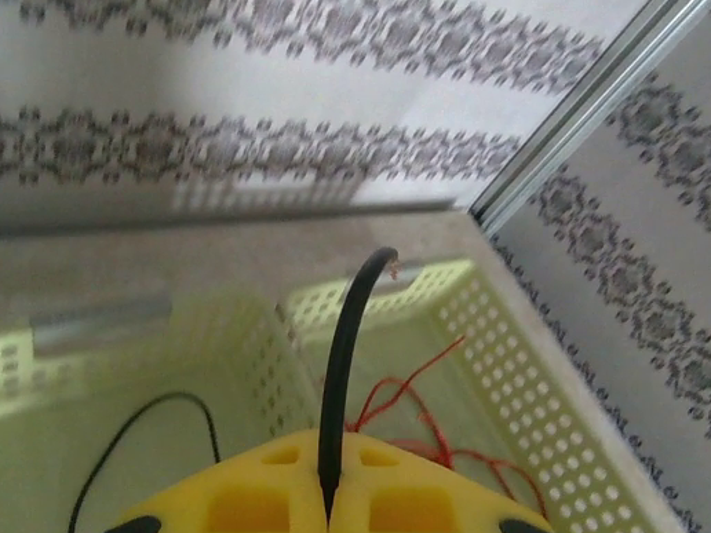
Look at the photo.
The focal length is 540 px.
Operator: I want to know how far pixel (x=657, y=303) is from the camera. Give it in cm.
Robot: Roughly 59.5 centimeters
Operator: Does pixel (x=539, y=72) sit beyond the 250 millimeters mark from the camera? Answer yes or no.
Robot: Yes
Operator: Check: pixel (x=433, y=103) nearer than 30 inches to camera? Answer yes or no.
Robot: Yes
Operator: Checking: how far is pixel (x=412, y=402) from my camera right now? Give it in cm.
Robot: Roughly 47.0 centimeters
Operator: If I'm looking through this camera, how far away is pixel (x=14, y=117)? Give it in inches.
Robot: Roughly 13.6 inches
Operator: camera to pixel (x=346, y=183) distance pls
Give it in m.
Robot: Roughly 0.578 meters
